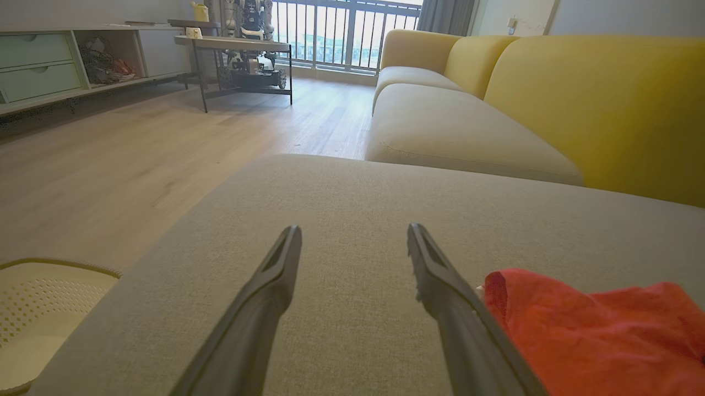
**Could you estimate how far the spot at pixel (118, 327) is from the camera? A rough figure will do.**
205 mm, roughly.

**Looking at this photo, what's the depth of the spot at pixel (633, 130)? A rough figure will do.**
Somewhere near 589 mm.

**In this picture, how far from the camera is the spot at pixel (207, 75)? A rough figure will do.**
Estimated at 2291 mm.

